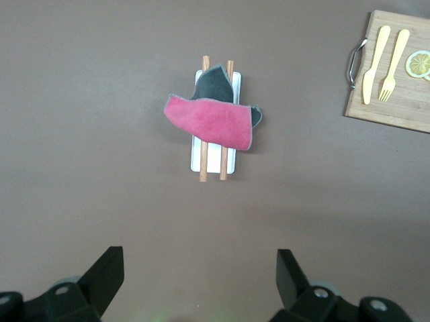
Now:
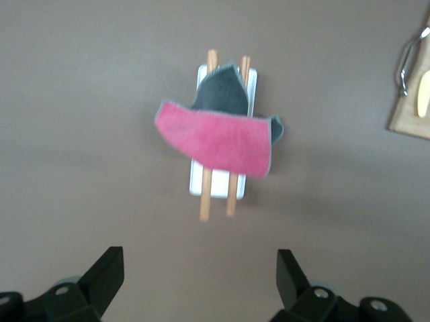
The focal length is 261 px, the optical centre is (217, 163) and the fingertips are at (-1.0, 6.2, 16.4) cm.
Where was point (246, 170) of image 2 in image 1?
[233, 142]
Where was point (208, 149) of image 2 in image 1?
[204, 126]
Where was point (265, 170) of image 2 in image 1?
[247, 143]
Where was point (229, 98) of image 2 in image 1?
[219, 89]
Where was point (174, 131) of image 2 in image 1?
[178, 116]
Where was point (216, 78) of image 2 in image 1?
[208, 74]
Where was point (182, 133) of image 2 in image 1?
[185, 116]
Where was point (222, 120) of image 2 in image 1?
[214, 104]
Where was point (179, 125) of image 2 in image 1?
[182, 112]
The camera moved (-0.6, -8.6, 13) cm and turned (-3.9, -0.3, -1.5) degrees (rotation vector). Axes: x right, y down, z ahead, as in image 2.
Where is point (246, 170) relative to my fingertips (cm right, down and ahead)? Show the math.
In image 1: (233, 142)
Lens distortion: small
With the camera's turn undone = (233, 142) rotated by (3.9, 0.3, 1.5) degrees = (235, 124)
Parallax in y = 124 - 170 = -46 px
Pixels from centre = 124 - 163 = -39 px
Depth = (focal length × move down - pixels from centre × move ahead) / parallax = (261 × (-8.6) - (-39) × 13) / (-46) = (-2244.6 - (-507)) / (-46) = -1737.6 / (-46) = 37.8 cm
Right of the camera ≈ 4.3 cm
Down from the camera ≈ 0.9 cm
From the fingertips = (right, down, depth) - fingertips = (4.3, 0.9, 37.8) - (-1.0, 6.2, 16.4) = (5.3, -5.3, 21.4) cm
Between the fingers? no
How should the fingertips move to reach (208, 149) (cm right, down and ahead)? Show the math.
In image 1: (204, 126)
Lens distortion: small
With the camera's turn undone = (204, 126) rotated by (3.9, 0.3, 1.5) degrees = (206, 107)
Parallax in y = 107 - 149 = -42 px
Pixels from centre = 107 - 163 = -56 px
Depth = (focal length × move down - pixels from centre × move ahead) / parallax = (261 × (-8.6) - (-56) × 13) / (-42) = (-2244.6 - (-728)) / (-42) = -1516.6 / (-42) = 36.1 cm
Right of the camera = (x - centre x) × depth / focal length = (208 - 217) × 36.1 / 261 = -1.2 cm
Down from the camera = (y - centre y) × depth / focal length = (149 - 163) × 36.1 / 261 = -1.9 cm
From the fingertips = (right, down, depth) - fingertips = (-1.2, -1.9, 36.1) - (-1.0, 6.2, 16.4) = (-0.2, -8.1, 19.7) cm
Between the fingers? no
